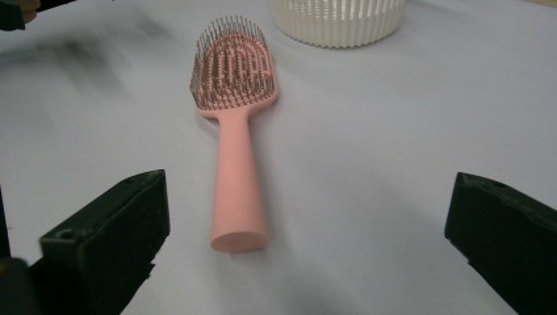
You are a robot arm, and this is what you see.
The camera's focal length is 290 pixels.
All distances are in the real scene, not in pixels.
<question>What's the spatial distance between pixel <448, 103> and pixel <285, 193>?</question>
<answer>15 cm.</answer>
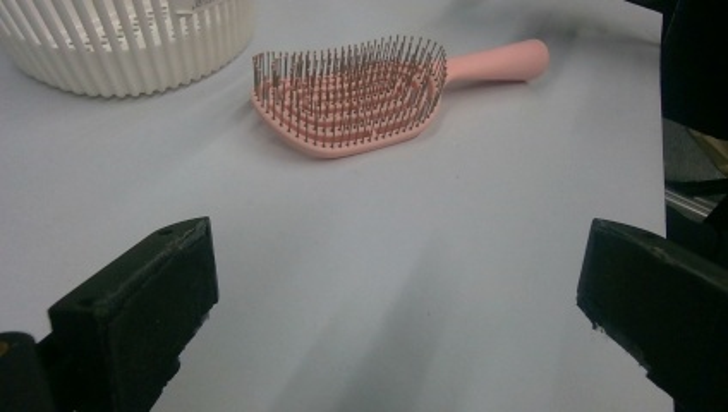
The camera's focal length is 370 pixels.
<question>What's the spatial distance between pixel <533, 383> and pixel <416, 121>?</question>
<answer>15 cm.</answer>
